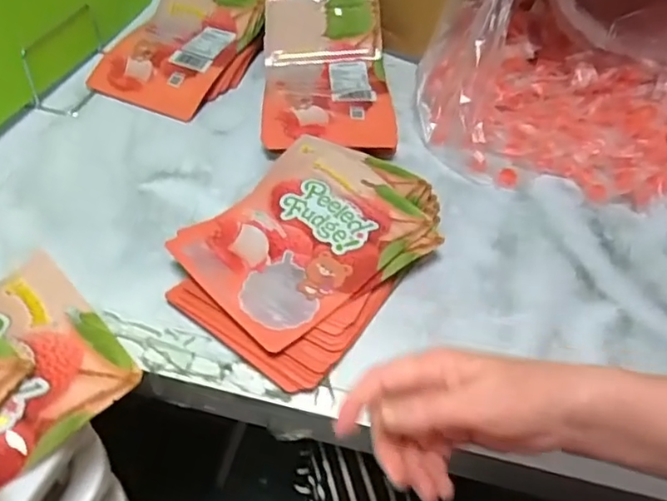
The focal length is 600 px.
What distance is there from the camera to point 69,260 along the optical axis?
58.7 cm

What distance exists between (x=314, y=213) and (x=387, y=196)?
0.082m

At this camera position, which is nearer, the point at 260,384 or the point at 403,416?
the point at 403,416

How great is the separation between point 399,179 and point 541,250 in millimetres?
168

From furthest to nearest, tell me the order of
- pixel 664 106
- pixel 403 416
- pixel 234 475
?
pixel 234 475 → pixel 664 106 → pixel 403 416

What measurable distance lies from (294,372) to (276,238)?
13.9cm

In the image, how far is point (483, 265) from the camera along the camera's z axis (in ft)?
2.057

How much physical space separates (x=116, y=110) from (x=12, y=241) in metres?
0.234

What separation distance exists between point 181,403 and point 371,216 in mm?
249

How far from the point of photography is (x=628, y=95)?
0.760 m

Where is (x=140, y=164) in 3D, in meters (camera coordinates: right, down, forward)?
(-0.225, -0.101, 0.696)

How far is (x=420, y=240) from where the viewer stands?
59.1cm

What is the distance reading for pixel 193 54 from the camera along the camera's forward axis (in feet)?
2.556

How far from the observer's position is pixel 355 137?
2.283 ft

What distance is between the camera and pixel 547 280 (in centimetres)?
62.1

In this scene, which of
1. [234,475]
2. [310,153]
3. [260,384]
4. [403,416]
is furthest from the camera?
[234,475]

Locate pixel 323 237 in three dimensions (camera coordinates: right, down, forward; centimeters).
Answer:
(-1.0, -1.3, 58.4)

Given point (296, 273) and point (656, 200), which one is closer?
point (296, 273)

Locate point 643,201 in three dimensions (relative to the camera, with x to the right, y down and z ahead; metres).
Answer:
(0.360, -0.057, 0.710)

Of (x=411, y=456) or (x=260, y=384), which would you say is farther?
(x=260, y=384)

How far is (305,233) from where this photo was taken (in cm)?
58.5

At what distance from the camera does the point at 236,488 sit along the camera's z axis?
3.519 ft

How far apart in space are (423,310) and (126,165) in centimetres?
37.7
